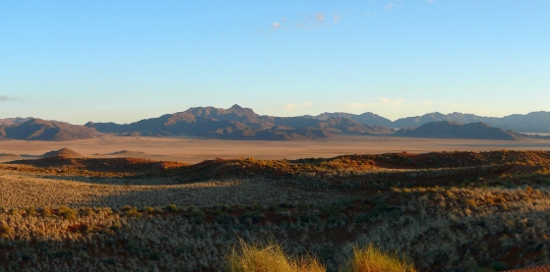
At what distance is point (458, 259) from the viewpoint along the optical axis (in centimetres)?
1501

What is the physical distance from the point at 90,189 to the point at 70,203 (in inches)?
337

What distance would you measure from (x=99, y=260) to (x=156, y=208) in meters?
9.07

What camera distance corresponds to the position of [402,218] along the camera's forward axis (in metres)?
22.0

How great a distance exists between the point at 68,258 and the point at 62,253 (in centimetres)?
38

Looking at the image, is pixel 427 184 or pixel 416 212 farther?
pixel 427 184

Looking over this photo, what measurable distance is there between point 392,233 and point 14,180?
31433 mm

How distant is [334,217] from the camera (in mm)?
23346

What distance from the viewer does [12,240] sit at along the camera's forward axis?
49.5ft

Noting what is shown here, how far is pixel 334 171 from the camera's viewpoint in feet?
140

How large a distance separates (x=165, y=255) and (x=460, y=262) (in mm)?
8093

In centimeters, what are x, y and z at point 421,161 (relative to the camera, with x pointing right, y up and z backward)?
(1309, -239, -5038)

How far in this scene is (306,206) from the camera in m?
25.6

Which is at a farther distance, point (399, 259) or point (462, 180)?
point (462, 180)

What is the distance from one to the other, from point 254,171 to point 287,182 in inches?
218

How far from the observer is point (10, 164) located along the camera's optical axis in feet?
206

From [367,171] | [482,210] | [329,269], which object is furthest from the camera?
[367,171]

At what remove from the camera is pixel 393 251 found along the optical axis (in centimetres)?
1645

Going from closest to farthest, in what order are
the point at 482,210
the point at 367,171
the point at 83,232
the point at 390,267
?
the point at 390,267
the point at 83,232
the point at 482,210
the point at 367,171

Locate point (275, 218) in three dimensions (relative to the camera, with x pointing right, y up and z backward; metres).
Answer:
(0.01, -3.52, -22.92)

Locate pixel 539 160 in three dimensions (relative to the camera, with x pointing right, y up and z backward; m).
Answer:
(22.94, -2.25, -49.77)

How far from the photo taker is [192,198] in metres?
30.3
